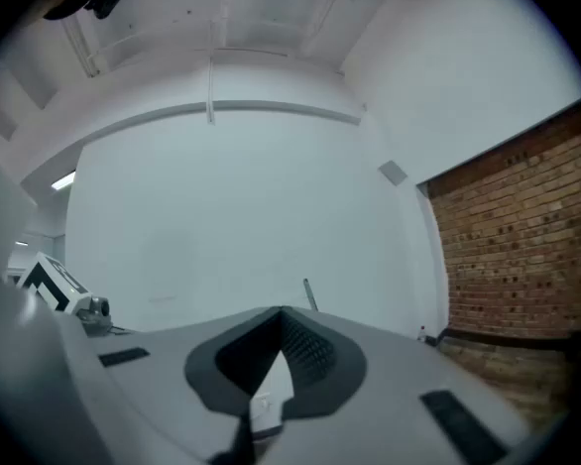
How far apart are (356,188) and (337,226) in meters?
0.33

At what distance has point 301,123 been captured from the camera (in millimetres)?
914

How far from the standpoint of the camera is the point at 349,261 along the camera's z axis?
822 millimetres

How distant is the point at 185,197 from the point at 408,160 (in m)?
1.48

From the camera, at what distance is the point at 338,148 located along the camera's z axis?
3.193ft

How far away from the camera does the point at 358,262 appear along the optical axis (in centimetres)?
84.0

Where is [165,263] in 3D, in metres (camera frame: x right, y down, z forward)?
(-0.550, 0.140, 0.532)

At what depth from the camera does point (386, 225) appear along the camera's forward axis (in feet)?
3.21

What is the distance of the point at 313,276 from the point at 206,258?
20.33 inches

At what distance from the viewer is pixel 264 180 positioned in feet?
2.45

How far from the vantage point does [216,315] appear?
0.57m

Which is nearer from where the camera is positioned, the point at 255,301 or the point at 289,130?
the point at 255,301

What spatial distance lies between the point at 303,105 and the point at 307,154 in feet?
1.36

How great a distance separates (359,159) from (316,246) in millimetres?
782

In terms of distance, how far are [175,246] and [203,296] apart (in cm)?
25.6

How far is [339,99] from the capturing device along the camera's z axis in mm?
1034

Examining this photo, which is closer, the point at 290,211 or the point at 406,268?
the point at 290,211

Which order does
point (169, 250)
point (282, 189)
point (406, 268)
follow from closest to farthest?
1. point (169, 250)
2. point (282, 189)
3. point (406, 268)

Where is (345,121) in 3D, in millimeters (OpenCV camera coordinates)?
(484, -951, 1074)

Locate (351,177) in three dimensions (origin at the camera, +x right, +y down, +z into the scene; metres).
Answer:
(0.417, -0.369, 0.949)

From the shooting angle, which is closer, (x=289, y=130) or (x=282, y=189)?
(x=282, y=189)

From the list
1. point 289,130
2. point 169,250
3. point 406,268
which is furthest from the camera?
point 406,268

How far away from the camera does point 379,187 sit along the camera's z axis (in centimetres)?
103.0
